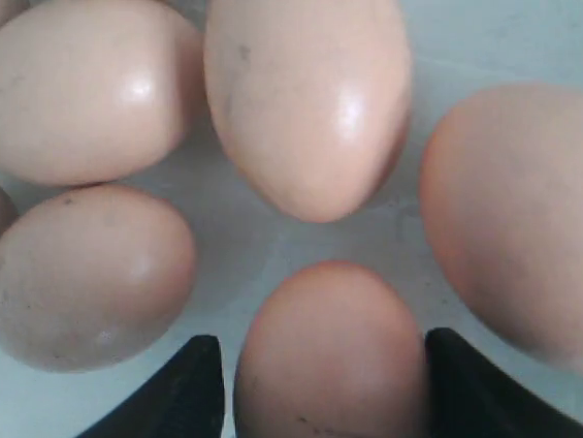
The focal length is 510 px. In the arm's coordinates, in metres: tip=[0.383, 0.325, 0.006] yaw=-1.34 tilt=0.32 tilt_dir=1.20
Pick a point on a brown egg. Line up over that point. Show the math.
Brown egg: at (91, 274)
Going straight down, the gripper lands at: (322, 370)
Offset right in the image ≈ -0.044 m
Offset up in the image ≈ 0.025 m
Image right, in the arm's axes = (cos(yaw), sin(yaw)) = (cos(-1.34), sin(-1.34)) = (0.229, -0.973)
Image up, in the arm's axes = (-sin(yaw), cos(yaw)) = (0.973, 0.229)
Move = offset right · image right + offset up · image up = -0.044 · (0.229, -0.973) + 0.025 · (0.973, 0.229) = (0.014, 0.049) m
Target = tip + move = (0.383, 0.325) + (0.014, 0.049) = (0.397, 0.374) m
Length of the move = √(0.014² + 0.049²) = 0.051 m
Lined up before moving (within 0.02 m)? 0.051 ≥ 0.02, so no
